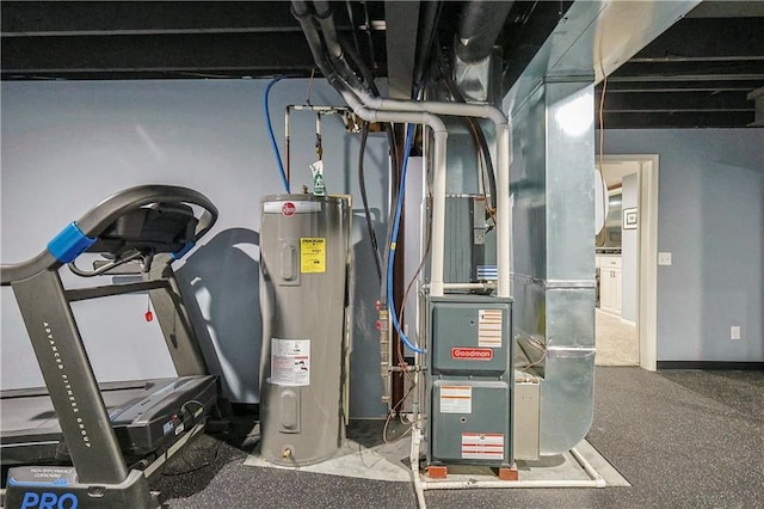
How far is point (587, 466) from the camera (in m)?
1.925
